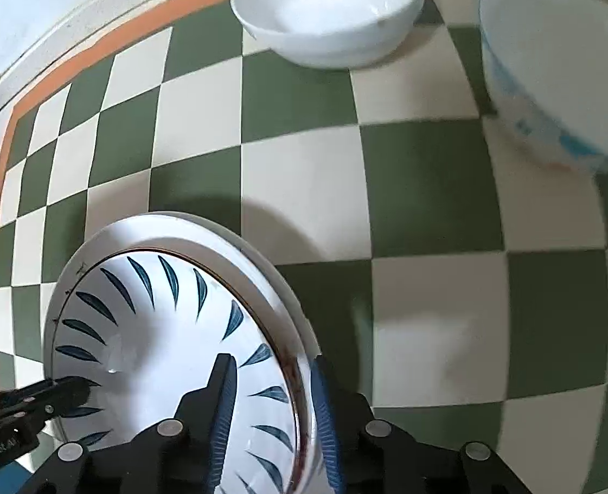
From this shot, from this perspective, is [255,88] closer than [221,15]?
Yes

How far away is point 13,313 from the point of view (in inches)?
10.14

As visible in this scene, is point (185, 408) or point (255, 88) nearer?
point (185, 408)

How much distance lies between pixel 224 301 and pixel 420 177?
0.120 metres

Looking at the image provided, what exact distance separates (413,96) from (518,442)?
0.678 ft

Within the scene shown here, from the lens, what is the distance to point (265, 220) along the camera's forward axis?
0.190 metres

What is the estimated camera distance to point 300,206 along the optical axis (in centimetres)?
18.6

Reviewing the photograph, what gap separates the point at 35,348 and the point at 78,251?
6.52 inches

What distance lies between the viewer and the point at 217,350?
16.5 centimetres

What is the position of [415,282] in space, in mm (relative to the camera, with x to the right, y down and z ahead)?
(57, 17, 164)

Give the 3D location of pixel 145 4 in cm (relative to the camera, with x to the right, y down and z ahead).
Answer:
(-16.4, -27.5, 26.6)

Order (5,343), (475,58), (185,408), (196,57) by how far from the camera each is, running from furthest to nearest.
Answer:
1. (5,343)
2. (196,57)
3. (475,58)
4. (185,408)

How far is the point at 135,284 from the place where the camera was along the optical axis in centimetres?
17.3

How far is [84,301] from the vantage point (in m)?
0.174

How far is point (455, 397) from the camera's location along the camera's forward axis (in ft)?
0.487

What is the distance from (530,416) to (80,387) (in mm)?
270

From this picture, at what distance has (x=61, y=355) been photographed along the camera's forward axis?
171mm

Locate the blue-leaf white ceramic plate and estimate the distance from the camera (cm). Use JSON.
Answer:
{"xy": [166, 344], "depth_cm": 17.7}
